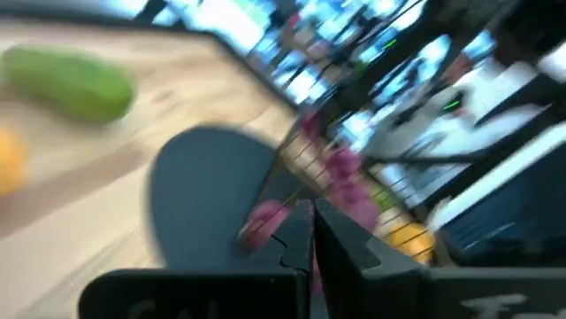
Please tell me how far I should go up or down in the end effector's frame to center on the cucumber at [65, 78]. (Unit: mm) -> Up 39mm.
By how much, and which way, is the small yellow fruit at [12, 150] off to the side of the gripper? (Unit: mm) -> Left 187mm.
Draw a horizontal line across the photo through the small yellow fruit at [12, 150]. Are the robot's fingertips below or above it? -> Below.
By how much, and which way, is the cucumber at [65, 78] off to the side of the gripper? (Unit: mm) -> Left 207mm.
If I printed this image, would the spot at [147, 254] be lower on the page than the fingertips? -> Yes.
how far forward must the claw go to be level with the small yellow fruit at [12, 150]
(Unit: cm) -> Approximately 7.8cm.
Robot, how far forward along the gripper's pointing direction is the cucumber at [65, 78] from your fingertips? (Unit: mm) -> Approximately 165mm.
